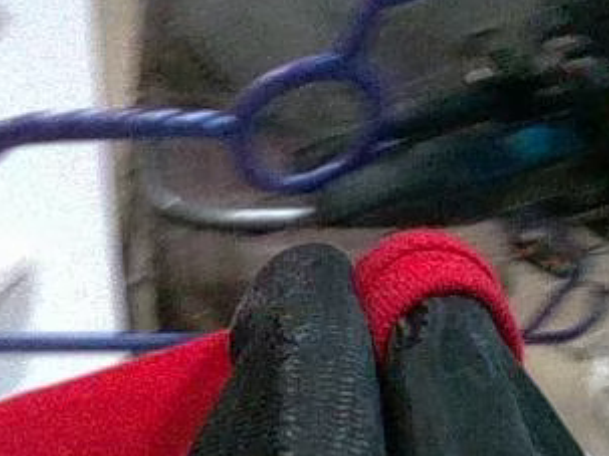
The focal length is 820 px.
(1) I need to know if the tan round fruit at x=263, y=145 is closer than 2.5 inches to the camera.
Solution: tan round fruit not found
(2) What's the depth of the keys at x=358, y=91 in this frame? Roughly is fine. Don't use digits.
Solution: not in view
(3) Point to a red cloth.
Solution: x=435, y=276
